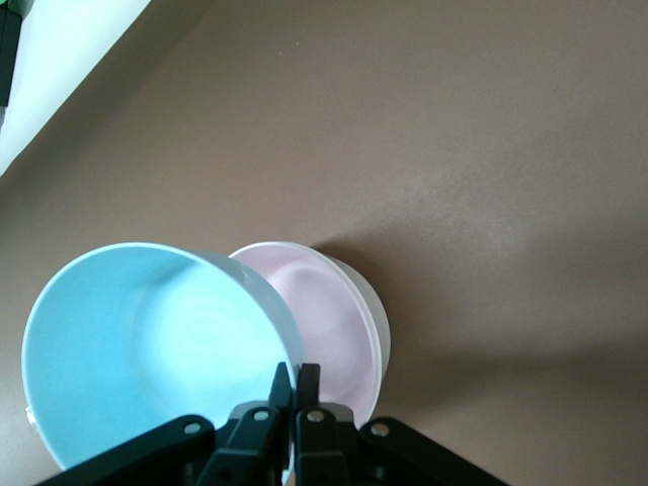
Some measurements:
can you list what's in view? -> there's a light blue container, a pale pink one, a black gripper, a brownish surface, and a bright white area with something dark in the top left corner.
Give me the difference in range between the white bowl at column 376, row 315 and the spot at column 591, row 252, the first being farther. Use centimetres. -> 3.6 cm
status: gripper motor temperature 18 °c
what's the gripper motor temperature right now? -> the gripper motor is at 18 °c.
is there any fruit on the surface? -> no, there's no fruit to be seen on the surface.
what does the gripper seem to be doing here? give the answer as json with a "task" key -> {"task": "grasping or handling a container by its rim"}
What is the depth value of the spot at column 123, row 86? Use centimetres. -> 35.6 cm
